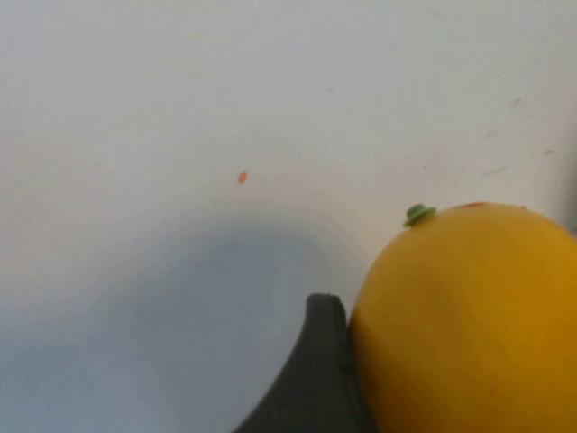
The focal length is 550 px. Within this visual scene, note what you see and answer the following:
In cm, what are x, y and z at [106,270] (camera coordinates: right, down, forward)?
(-5.1, 1.2, 15.6)

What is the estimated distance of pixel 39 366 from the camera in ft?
0.502

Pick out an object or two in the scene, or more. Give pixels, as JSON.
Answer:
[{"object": "fruit", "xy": [469, 325]}]

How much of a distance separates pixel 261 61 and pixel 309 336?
0.322 ft

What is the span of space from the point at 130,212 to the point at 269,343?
0.055 meters

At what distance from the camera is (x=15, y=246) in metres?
0.155

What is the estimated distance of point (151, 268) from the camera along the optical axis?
0.516ft

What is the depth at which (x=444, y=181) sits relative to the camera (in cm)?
16.6

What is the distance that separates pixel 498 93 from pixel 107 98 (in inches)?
4.65

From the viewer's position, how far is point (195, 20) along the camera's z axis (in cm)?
16.5

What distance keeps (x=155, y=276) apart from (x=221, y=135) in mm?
45

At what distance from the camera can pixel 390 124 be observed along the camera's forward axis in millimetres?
167

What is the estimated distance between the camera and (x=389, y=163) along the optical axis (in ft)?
0.543

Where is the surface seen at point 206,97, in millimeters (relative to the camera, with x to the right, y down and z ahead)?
(-23, -39, 163)

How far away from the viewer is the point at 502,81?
0.561ft
